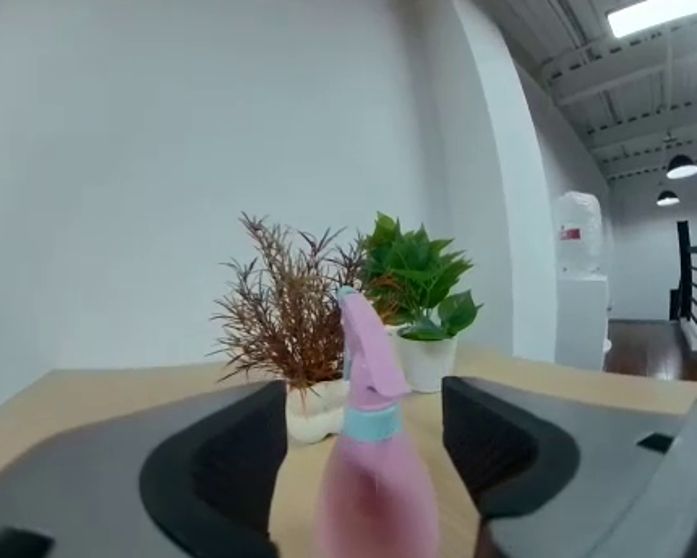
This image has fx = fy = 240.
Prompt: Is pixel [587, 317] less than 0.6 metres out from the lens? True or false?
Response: False.

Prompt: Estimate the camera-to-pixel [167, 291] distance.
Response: Close to 0.56 metres.

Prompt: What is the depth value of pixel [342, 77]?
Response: 0.76 metres.

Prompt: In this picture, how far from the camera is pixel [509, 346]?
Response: The depth is 0.86 metres.

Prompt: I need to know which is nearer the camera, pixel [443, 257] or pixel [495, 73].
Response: Pixel [443, 257] is in front.

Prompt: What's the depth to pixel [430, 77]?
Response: About 0.99 metres from the camera.

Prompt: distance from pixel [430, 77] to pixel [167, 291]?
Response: approx 1.46 metres

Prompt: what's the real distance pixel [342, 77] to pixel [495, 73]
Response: Somewhere around 0.82 metres.

